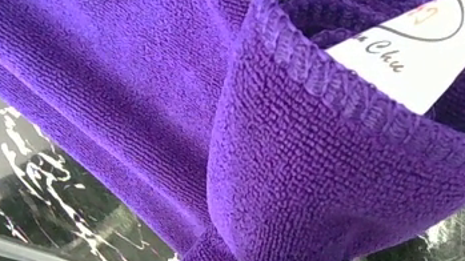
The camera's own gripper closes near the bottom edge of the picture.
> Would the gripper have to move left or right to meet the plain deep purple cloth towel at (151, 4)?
left
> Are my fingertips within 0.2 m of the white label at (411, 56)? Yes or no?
yes
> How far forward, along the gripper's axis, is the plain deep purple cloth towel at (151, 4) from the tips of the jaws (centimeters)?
4.7 cm
